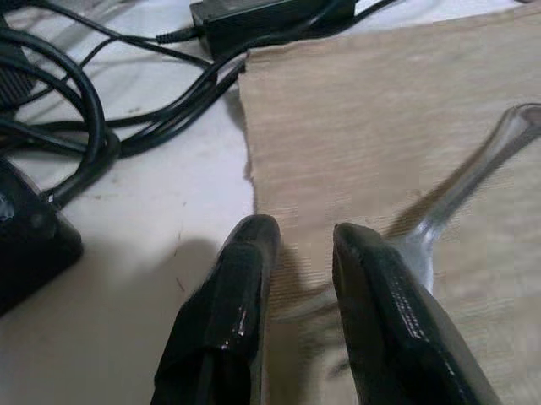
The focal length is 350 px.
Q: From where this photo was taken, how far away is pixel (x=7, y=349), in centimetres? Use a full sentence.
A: The estimated depth of pixel (x=7, y=349) from the camera is 12.9 cm.
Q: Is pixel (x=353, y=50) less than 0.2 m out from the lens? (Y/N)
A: N
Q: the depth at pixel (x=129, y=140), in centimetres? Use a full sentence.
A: The z-distance from the camera to pixel (x=129, y=140) is 19.9 cm.
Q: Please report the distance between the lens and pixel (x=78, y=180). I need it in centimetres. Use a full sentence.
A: The distance between the lens and pixel (x=78, y=180) is 17.2 cm.
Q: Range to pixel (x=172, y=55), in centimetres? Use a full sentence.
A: From the lens, pixel (x=172, y=55) is about 27.9 cm away.
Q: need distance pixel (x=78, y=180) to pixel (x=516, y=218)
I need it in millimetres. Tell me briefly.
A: Straight-line distance, pixel (x=78, y=180) to pixel (x=516, y=218): 200 mm.
